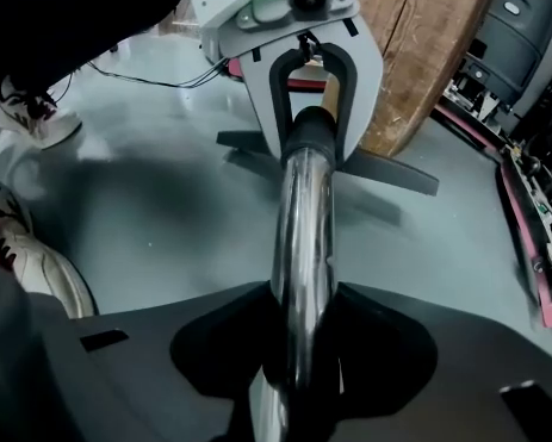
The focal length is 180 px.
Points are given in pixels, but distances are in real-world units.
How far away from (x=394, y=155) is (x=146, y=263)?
399 millimetres

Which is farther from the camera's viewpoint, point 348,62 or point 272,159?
point 272,159

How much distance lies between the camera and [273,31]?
0.086 metres

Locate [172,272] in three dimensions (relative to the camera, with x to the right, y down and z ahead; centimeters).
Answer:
(-10.3, 5.2, 17.1)

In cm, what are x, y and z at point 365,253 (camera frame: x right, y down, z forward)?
(10.2, 4.0, 19.3)

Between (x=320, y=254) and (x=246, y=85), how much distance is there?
13.5cm

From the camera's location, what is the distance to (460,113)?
359mm

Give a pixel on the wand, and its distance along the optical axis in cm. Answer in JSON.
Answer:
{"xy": [302, 234], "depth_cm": 10.0}

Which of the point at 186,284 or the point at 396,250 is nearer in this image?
the point at 186,284

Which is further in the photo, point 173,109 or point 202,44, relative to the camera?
point 202,44

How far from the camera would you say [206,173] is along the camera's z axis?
233 millimetres

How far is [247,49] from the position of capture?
0.319 ft

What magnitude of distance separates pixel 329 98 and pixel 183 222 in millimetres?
284

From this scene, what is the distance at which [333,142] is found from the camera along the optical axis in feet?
0.388

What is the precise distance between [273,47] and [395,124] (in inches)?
7.76

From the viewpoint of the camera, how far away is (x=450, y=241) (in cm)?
20.5

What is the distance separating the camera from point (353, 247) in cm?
19.6

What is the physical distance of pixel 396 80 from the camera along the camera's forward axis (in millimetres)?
155
